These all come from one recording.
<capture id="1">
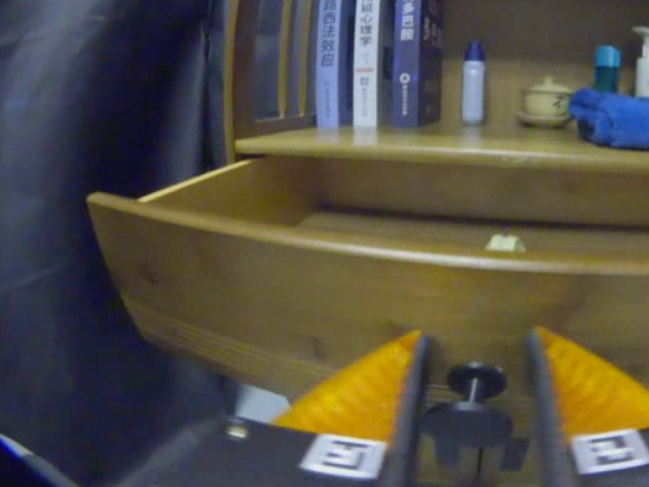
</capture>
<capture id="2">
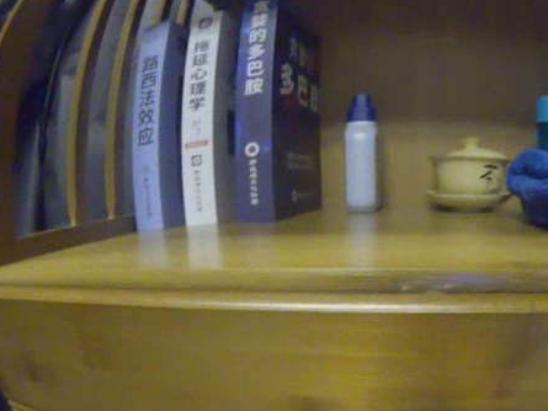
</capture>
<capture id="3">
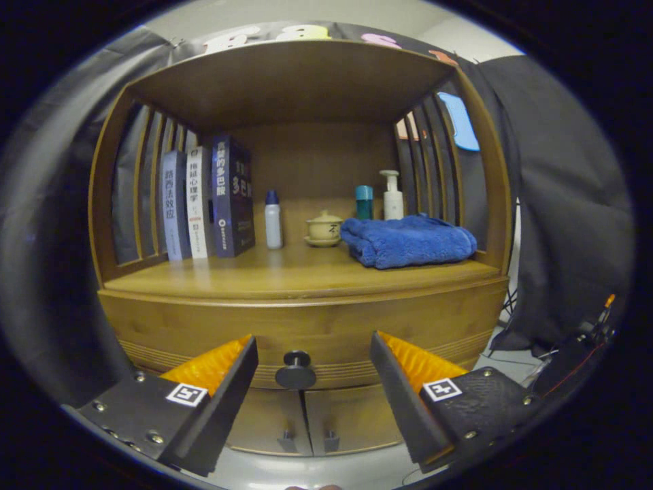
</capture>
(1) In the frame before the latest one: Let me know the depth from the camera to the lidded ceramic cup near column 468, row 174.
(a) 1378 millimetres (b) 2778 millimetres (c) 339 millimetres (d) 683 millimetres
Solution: c
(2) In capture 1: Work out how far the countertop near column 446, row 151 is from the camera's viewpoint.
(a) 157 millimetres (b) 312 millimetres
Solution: b
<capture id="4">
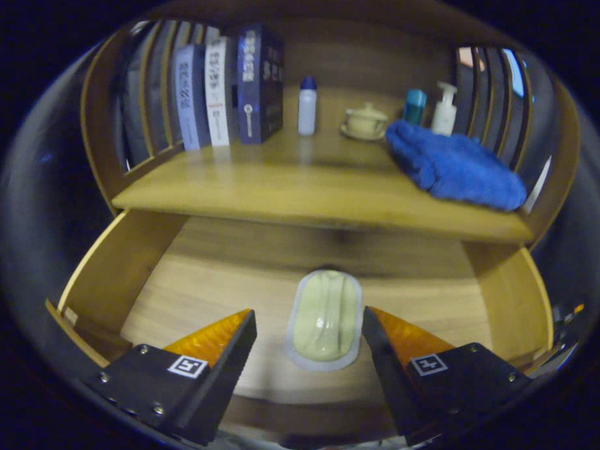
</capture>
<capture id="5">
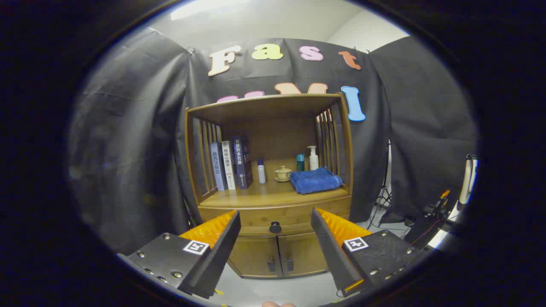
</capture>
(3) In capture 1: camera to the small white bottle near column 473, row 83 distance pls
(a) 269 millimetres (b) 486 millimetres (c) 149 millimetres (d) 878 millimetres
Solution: b
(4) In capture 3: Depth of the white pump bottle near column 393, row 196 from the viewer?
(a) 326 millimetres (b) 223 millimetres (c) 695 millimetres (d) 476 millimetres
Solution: d
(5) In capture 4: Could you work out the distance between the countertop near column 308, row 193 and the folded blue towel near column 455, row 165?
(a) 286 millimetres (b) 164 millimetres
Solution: b
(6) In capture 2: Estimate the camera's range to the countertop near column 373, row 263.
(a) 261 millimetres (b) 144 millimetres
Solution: b
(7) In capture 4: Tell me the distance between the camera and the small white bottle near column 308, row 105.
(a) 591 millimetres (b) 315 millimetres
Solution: b
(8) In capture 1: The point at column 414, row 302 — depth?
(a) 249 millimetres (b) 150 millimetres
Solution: b
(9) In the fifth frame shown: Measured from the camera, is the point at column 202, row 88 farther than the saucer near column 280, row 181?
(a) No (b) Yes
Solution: b
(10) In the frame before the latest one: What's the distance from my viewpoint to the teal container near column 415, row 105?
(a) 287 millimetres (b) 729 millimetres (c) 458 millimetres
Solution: a
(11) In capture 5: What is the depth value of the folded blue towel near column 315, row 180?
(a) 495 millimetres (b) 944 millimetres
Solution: a
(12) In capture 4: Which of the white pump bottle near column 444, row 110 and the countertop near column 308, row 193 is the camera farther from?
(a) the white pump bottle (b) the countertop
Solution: a
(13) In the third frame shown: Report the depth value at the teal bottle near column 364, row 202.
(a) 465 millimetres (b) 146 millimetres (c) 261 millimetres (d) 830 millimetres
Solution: a
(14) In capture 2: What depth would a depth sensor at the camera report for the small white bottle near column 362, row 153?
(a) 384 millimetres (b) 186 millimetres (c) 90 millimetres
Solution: a
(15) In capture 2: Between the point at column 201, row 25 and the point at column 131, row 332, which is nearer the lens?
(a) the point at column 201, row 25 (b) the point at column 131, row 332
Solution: b
